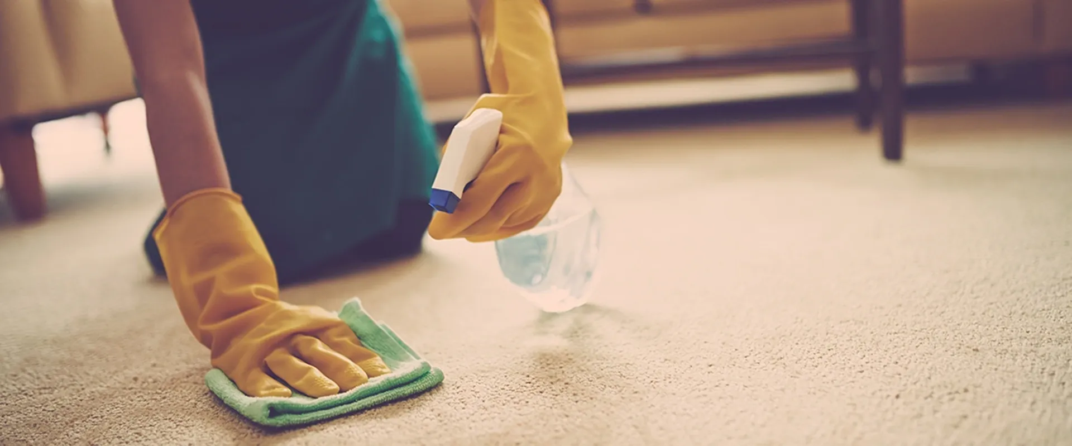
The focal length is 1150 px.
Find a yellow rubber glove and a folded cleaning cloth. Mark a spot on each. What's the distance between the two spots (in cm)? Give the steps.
Yellow rubber glove: pixel (252, 304), depth ≈ 104.6 cm
Folded cleaning cloth: pixel (348, 401), depth ≈ 97.2 cm
Offset across the image ≈ 12.5 cm
Depth offset = 104.6 − 97.2 = 7.4 cm
Distance = √(offset across the image² + depth offset²) = √(12.5² + 7.4²) = 14.5 cm
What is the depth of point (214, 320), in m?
1.042
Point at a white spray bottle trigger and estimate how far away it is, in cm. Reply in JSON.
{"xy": [465, 157], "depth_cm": 94.0}
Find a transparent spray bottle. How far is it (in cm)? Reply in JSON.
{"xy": [539, 248], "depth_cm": 115.2}
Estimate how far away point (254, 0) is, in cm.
142.8
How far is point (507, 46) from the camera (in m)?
1.067
